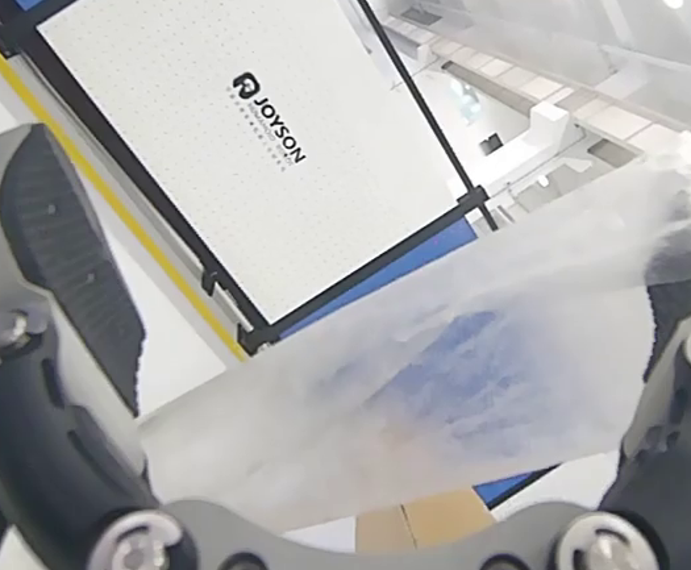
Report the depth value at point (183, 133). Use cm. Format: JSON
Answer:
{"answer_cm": 229.3}
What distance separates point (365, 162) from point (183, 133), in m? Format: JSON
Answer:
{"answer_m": 0.696}
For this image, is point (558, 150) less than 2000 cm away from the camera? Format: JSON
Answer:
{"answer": true}
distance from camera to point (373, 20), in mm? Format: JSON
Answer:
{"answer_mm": 2174}
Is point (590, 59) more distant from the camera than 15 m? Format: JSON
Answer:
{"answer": false}
